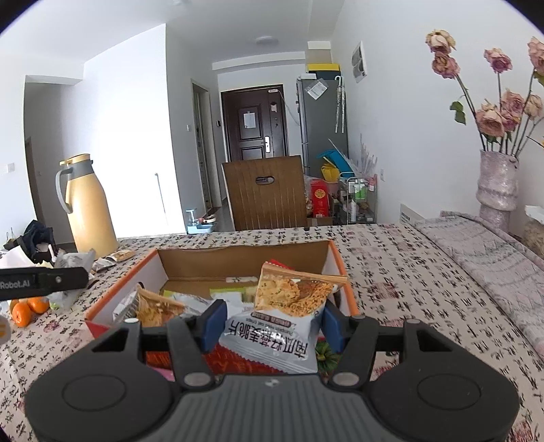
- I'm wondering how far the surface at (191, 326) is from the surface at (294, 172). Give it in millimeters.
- Approximately 1188mm
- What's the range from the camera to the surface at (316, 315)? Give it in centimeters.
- Approximately 12cm
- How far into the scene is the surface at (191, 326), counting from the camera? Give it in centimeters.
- Approximately 9cm
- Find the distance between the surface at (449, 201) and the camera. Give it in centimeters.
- Approximately 89cm
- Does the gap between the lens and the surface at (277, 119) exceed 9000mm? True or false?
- False
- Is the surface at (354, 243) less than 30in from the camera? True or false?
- True
